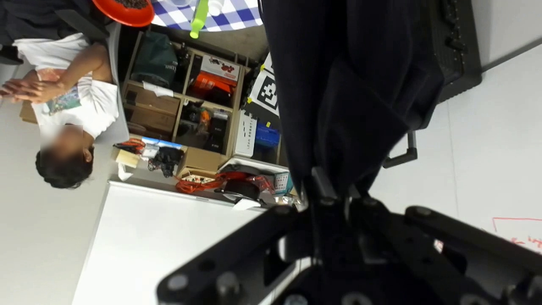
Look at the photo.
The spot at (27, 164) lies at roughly 218 cm from the camera.
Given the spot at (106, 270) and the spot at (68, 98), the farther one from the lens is the spot at (106, 270).
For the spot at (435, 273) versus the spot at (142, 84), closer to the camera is the spot at (435, 273).
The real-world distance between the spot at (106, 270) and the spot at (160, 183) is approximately 67 cm.
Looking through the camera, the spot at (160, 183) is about 232 cm away.
